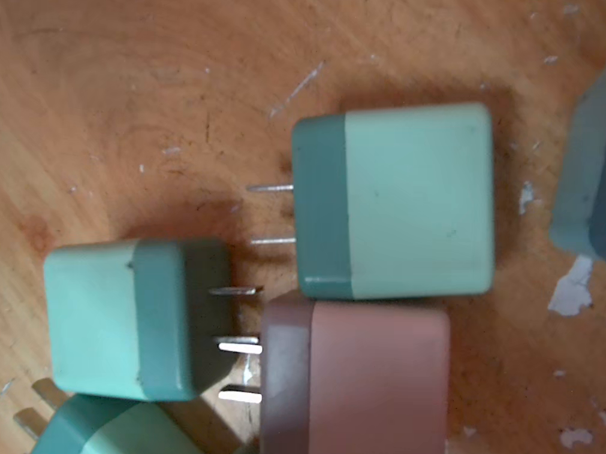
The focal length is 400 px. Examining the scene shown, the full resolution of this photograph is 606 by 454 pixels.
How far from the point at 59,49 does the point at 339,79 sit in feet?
0.326

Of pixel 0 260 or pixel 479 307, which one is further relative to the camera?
pixel 0 260

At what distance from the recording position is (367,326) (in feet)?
0.299

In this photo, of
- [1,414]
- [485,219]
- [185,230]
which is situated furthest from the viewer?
[1,414]

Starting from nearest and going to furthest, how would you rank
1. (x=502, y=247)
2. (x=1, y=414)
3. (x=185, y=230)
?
(x=502, y=247) → (x=185, y=230) → (x=1, y=414)

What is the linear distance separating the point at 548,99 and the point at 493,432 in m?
0.086

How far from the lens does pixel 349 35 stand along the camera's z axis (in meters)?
0.121

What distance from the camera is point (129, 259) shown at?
110mm

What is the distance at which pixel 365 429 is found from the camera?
3.56 inches

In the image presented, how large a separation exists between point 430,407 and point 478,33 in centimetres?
9.2

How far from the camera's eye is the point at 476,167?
0.084 metres

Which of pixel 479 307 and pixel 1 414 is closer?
pixel 479 307

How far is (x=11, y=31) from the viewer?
6.26 inches

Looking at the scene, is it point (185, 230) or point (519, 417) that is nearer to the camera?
point (519, 417)

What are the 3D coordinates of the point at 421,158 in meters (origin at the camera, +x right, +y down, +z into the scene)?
(0.026, -0.014, 0.088)

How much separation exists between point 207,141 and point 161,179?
0.020 m

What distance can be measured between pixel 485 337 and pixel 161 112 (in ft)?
0.392

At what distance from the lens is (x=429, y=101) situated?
0.370ft

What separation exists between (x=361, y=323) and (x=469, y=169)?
1.57 inches

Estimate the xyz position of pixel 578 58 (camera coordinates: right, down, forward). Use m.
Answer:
(0.071, -0.040, 0.102)

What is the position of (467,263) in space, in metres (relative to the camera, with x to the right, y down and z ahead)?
(0.036, 0.007, 0.084)

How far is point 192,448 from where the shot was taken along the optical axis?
129 mm

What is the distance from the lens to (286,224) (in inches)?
4.94
